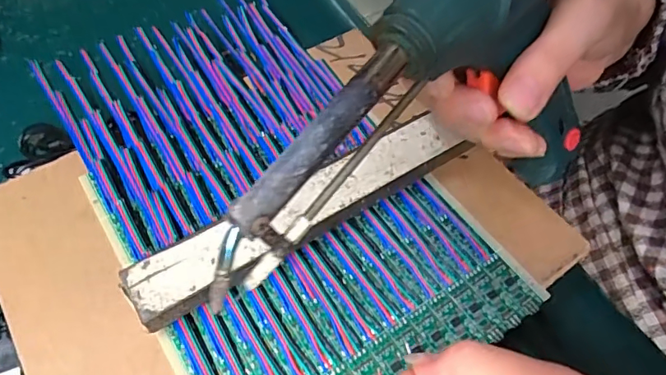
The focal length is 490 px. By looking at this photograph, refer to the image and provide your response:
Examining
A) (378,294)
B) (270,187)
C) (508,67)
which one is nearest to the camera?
(270,187)

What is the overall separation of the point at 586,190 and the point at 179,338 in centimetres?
27.4

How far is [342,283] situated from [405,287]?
31 millimetres

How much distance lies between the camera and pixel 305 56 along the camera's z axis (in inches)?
12.48

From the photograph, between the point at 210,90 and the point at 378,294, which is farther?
the point at 210,90

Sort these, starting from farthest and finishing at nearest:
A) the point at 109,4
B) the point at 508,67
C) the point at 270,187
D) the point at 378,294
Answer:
1. the point at 109,4
2. the point at 378,294
3. the point at 508,67
4. the point at 270,187

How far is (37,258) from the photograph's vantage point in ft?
0.814

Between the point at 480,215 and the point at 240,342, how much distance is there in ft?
0.462

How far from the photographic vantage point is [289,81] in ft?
1.008

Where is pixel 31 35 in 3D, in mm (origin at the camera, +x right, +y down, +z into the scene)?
(-238, -120, 389)

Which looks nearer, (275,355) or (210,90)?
(275,355)

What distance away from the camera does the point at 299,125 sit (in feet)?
0.961

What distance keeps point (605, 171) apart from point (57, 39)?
16.45 inches

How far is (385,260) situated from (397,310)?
27 mm

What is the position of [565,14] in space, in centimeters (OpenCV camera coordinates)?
(9.4, -7.0, 19.9)

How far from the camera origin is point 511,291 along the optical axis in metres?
0.241

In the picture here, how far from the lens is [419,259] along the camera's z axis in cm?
25.1

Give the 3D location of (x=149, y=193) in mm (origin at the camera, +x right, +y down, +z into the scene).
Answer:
(-97, 3, 260)

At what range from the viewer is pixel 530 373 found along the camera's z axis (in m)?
0.156

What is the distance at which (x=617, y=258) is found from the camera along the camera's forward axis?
30.0 cm

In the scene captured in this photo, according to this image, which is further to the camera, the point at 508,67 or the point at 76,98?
the point at 76,98

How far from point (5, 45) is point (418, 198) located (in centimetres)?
34.0

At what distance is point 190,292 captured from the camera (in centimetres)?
21.4
